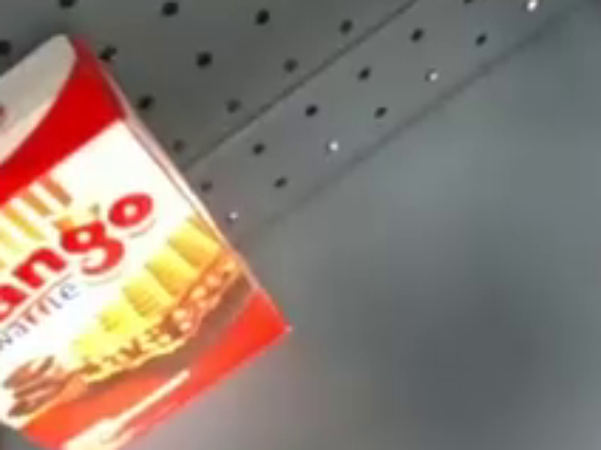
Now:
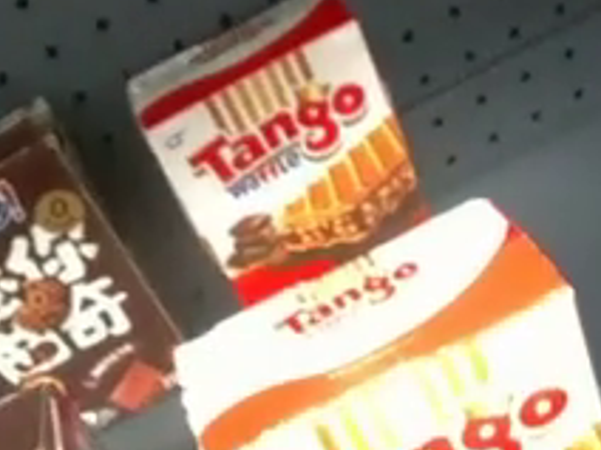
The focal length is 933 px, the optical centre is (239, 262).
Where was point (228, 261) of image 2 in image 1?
[9, 413]
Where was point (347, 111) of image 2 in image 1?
[131, 220]
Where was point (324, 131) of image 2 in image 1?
[105, 248]
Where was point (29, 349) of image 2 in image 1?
out of view
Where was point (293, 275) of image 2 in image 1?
[99, 401]
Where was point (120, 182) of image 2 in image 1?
out of view
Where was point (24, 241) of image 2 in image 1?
out of view
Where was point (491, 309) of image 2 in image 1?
out of view
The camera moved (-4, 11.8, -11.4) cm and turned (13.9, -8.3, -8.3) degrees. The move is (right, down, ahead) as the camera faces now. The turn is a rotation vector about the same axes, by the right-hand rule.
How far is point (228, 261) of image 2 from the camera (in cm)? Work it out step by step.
Same point in image 1: (9, 413)
Lens distortion: small
Corrected for the turn = (9, 413) rotated by (-13.9, 8.3, 8.3) degrees = (101, 624)
Disparity in y = 624 − 261 = 363 px
Pixels from centre = 624 − 262 = 362 px
Depth = (focal length × move down − pixels from centre × move ahead) ÷ disparity = (933 × 11.8 − 362 × (-11.4)) ÷ 363 = (11009.4 − (-4126.8)) ÷ 363 = 15136.2 ÷ 363 = 41.7 cm
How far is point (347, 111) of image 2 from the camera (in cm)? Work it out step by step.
Same point in image 1: (131, 220)
Lens distortion: small
Corrected for the turn = (131, 220) rotated by (-13.9, 8.3, 8.3) degrees = (257, 442)
Disparity in y = 442 − 111 = 331 px
Pixels from centre = 442 − 262 = 180 px
Depth = (focal length × move down − pixels from centre × move ahead) ÷ disparity = (933 × 11.8 − 180 × (-11.4)) ÷ 331 = (11009.4 − (-2052)) ÷ 331 = 13061.4 ÷ 331 = 39.5 cm
